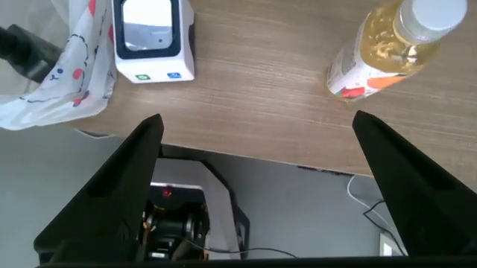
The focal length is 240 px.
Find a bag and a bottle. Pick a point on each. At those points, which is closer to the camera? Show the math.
Bag: pixel (71, 95), depth ≈ 30.0 cm
Bottle: pixel (405, 27), depth ≈ 16.3 cm
Comparison: 16.3 < 30.0
Answer: bottle
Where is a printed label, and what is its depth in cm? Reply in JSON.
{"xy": [356, 80], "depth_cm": 23.5}
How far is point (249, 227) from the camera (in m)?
0.948
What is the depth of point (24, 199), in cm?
104.6
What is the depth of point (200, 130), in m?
0.338
